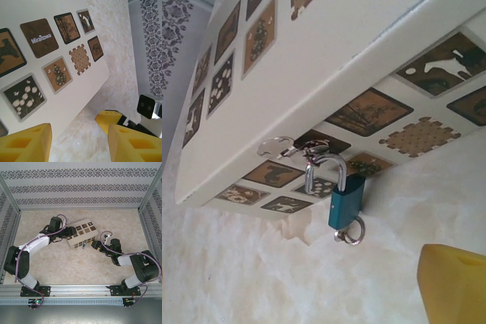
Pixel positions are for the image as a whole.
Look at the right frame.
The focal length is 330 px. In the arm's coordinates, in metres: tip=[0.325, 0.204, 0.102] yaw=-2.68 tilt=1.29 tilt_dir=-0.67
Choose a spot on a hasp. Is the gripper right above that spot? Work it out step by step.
Hasp: pixel (286, 150)
Going straight down, the gripper lands at: (468, 291)
Error right in the picture ~ -0.031 m
Error up in the picture ~ 0.061 m
Picture right, in the arm's axes = (cos(yaw), sin(yaw)) = (cos(-2.68), sin(-2.68)) = (-0.895, -0.445)
Picture up, in the arm's axes = (-sin(yaw), cos(yaw)) = (0.445, -0.895)
Move = error right * picture right + error up * picture up = -0.031 * (-0.895, -0.445) + 0.061 * (0.445, -0.895) = (0.055, -0.041) m
New position = tip + move = (0.325, 0.204) + (0.055, -0.041) = (0.380, 0.163) m
Distance to move = sqrt(0.055**2 + (-0.041)**2) = 0.069 m
Lined up (within 0.02 m)? 0.069 >= 0.02, so no
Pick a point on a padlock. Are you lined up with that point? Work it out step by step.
Padlock: pixel (344, 200)
Going straight down, the gripper lands at: (468, 291)
Error right in the picture ~ -0.040 m
Error up in the picture ~ 0.049 m
Picture right, in the arm's axes = (cos(yaw), sin(yaw)) = (cos(-2.68), sin(-2.68)) = (-0.895, -0.445)
Picture up, in the arm's axes = (-sin(yaw), cos(yaw)) = (0.445, -0.895)
Move = error right * picture right + error up * picture up = -0.040 * (-0.895, -0.445) + 0.049 * (0.445, -0.895) = (0.058, -0.026) m
New position = tip + move = (0.325, 0.204) + (0.058, -0.026) = (0.383, 0.178) m
Distance to move = sqrt(0.058**2 + (-0.026)**2) = 0.064 m
Lined up (within 0.02 m)? 0.064 >= 0.02, so no
